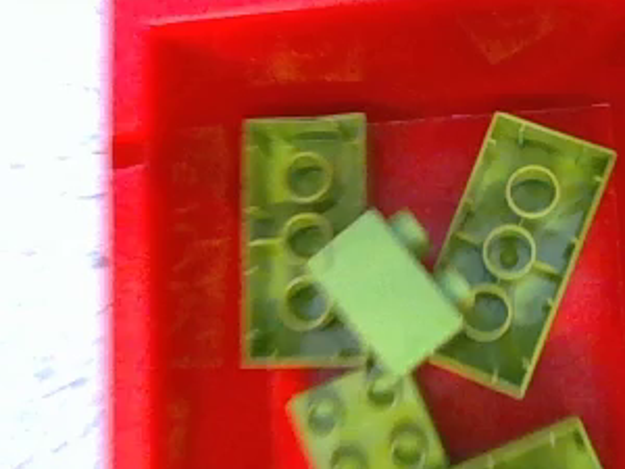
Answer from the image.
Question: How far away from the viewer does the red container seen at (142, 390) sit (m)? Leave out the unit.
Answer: 0.156

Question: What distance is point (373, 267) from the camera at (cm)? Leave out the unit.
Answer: 17.1

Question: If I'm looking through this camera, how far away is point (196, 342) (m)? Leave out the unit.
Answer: 0.179

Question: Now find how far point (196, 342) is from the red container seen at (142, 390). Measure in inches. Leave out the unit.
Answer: 1.0

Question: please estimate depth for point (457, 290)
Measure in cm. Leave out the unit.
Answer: 19.3

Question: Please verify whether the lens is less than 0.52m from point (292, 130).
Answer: Yes.

